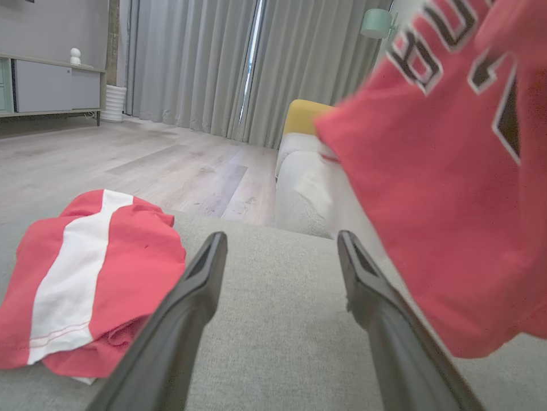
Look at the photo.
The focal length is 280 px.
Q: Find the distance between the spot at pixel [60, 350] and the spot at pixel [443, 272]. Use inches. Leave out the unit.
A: 9.4
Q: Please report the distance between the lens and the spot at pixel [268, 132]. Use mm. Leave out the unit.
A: 3638
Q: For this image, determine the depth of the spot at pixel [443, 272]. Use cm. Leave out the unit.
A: 15.9
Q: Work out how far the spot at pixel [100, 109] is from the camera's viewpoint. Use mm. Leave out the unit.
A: 2576
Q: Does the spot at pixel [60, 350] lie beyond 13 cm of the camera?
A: yep
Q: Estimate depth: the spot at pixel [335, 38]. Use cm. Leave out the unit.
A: 329.0
